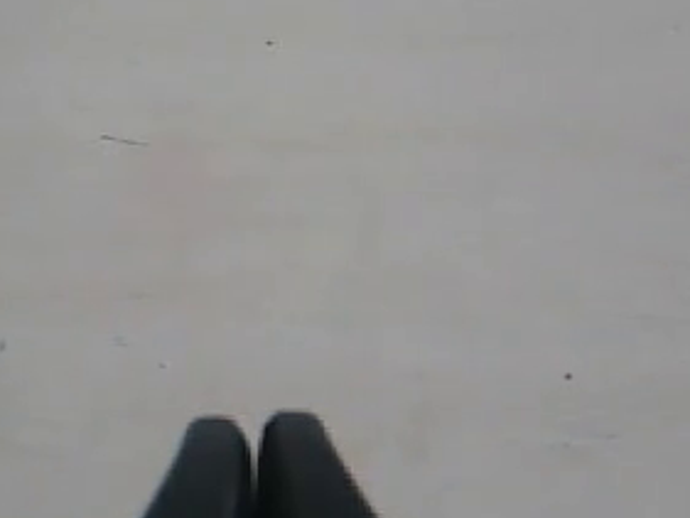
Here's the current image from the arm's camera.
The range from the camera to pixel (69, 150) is 47.4 cm.
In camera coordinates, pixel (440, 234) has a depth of 42.1 cm.
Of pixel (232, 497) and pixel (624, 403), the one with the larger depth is pixel (624, 403).
